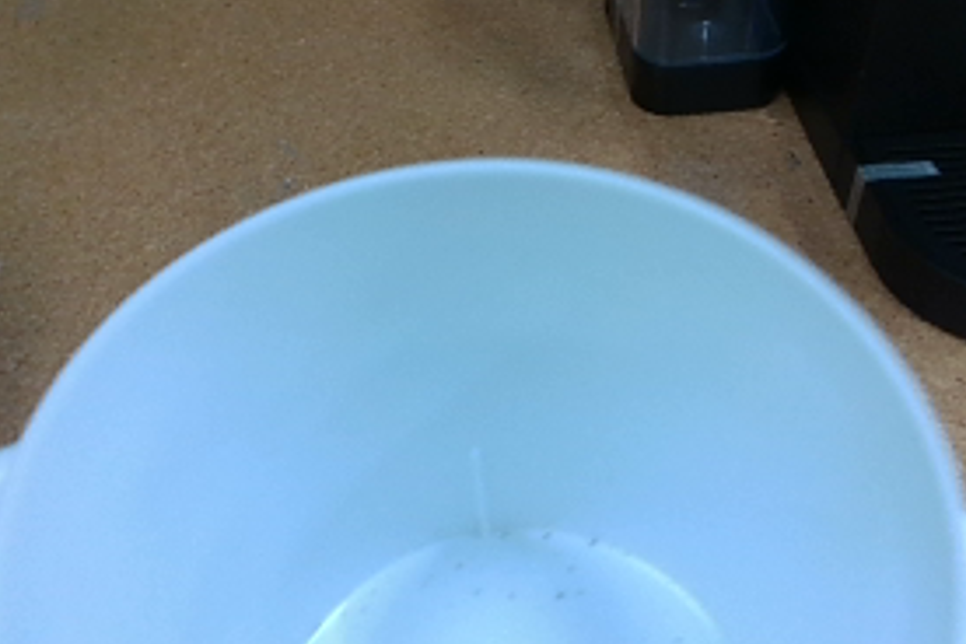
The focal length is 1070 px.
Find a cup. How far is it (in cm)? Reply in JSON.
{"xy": [495, 442], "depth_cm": 13.6}
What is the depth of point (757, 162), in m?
0.508
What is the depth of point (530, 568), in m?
0.145
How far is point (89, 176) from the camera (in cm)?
50.5
